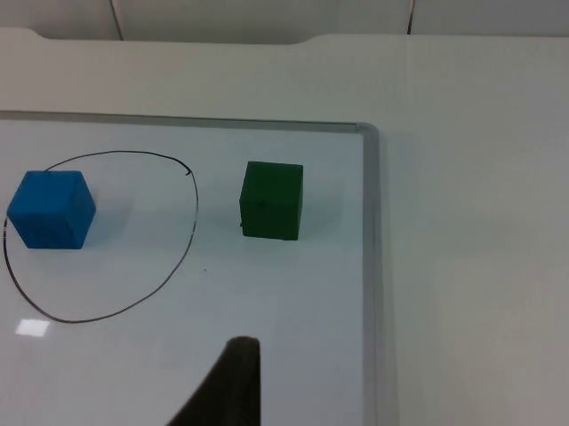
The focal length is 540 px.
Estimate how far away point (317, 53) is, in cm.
69.5
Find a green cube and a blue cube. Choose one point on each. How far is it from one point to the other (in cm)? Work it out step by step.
Green cube: pixel (271, 200), depth: about 44.9 cm
Blue cube: pixel (50, 210), depth: about 44.9 cm
Difference across the image: about 18.2 cm
Depth difference = 44.9 - 44.9 = 0.0 cm
Straight-line distance = sqrt(difference across the image^2 + depth difference^2) = sqrt(18.2^2 + 0.0^2) = 18.2 cm
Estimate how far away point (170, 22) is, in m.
0.754
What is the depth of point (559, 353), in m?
0.409
